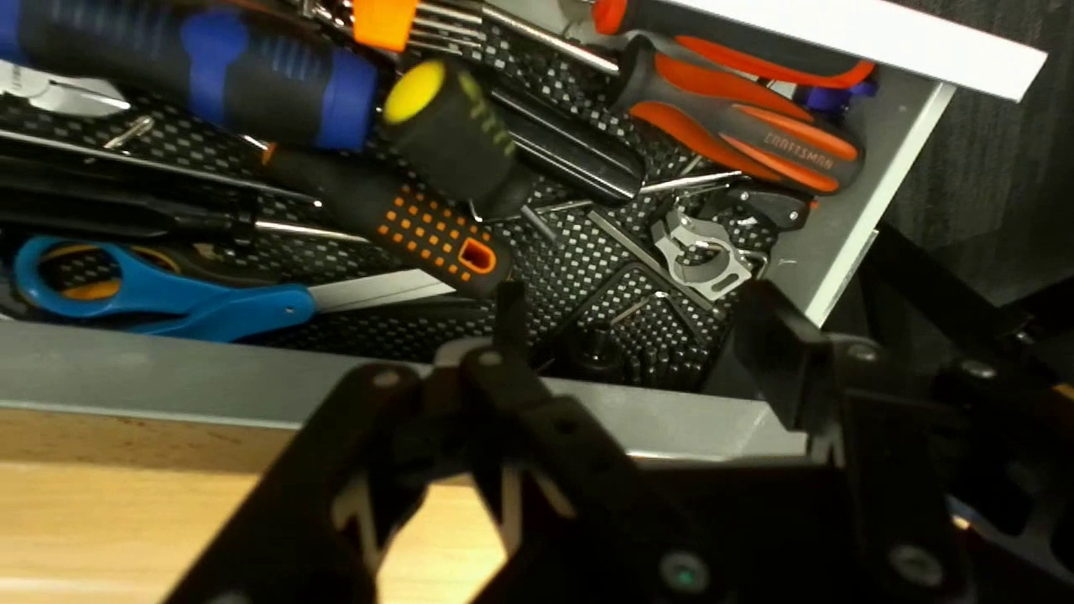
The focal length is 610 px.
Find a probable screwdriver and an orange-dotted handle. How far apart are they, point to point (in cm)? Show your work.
Probable screwdriver: pixel (748, 49), depth ≈ 21.3 cm
Orange-dotted handle: pixel (732, 120), depth ≈ 23.5 cm
Difference across the image ≈ 1.9 cm
Depth difference = 23.5 - 21.3 = 2.2 cm
Distance = √(difference across the image² + depth difference²) = √(1.9² + 2.2²) = 2.9 cm
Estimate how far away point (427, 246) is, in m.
0.254
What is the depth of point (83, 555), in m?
0.193
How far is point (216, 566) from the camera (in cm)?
7.7
